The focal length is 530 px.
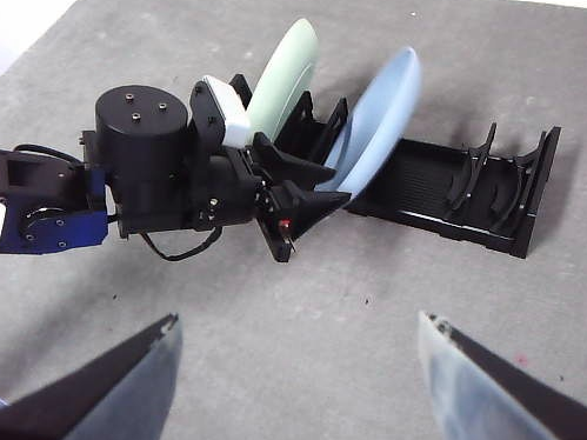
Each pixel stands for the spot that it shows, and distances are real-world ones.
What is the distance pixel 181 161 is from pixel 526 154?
1.387 feet

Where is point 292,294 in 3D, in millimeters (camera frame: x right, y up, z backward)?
(-1, -83, -587)

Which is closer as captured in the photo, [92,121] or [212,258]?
[212,258]

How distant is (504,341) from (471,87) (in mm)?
351

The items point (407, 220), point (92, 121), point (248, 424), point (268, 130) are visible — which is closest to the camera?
point (248, 424)

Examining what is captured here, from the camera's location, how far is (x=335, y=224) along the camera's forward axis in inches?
24.64

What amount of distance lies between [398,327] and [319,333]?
82 mm

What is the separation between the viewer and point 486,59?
28.33 inches

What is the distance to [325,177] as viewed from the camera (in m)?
0.501

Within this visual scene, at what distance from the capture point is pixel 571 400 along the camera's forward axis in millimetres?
90

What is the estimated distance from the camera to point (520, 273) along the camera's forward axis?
0.542m

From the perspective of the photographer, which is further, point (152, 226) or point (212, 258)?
point (212, 258)

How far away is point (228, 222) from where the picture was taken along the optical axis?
0.443 metres

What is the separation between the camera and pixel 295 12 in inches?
34.14

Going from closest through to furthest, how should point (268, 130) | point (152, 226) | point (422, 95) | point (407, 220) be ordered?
1. point (152, 226)
2. point (268, 130)
3. point (407, 220)
4. point (422, 95)

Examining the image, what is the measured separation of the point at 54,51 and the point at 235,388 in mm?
712

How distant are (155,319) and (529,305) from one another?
40.0cm

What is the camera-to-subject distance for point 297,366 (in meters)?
0.539

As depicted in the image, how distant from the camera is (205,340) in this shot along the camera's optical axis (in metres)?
0.577

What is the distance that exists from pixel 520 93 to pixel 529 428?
671mm

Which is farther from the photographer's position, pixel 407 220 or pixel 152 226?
pixel 407 220

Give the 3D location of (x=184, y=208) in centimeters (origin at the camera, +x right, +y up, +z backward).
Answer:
(-8.6, 0.9, -41.9)

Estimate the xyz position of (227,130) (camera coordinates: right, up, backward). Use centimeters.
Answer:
(-4.8, 6.6, -38.8)
